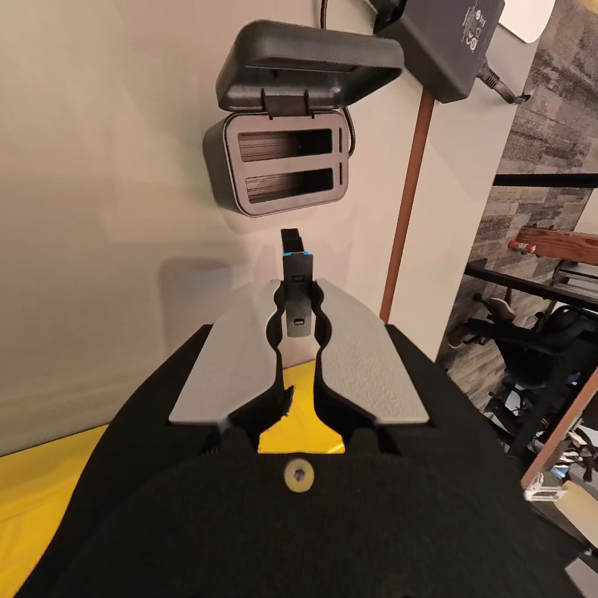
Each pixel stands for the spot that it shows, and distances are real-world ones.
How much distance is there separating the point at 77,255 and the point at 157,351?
0.266 feet

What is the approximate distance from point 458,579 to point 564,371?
5.634 ft

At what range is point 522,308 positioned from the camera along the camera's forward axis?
287.5cm

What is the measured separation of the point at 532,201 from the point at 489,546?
269.7 centimetres

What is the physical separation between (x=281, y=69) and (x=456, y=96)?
0.678ft

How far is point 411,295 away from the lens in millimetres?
337

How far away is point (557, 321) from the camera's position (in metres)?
1.727

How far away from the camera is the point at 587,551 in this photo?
0.628m

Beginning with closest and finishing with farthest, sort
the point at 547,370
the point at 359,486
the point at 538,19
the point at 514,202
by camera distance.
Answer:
the point at 359,486 < the point at 538,19 < the point at 547,370 < the point at 514,202

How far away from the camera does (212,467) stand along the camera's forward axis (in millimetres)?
51

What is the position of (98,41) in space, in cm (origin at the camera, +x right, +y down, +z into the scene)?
(-9.5, -12.1, 11.8)

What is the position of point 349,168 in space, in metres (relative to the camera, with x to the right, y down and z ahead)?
(0.044, -0.111, 0.215)

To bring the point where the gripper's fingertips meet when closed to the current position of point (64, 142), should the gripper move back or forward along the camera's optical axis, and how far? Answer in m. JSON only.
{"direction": "back", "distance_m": 0.020}

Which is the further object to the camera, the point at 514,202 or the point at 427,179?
the point at 514,202

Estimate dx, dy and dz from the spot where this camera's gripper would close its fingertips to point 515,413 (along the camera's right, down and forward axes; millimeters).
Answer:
(3205, 1698, 3569)

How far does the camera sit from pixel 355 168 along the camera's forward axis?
21.8 centimetres

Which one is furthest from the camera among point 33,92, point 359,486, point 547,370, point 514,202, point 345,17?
point 514,202

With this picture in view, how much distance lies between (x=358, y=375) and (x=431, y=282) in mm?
327

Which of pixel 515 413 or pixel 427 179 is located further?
pixel 515 413

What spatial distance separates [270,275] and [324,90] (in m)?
0.127

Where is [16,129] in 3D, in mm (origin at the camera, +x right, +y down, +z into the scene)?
(-130, -78, 115)

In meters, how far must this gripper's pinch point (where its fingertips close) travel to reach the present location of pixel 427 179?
0.220

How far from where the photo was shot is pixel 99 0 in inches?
4.48

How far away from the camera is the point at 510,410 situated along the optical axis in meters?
3.584

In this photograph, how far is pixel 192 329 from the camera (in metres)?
0.196

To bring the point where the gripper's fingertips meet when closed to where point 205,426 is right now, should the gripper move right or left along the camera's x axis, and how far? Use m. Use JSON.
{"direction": "left", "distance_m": 0.023}
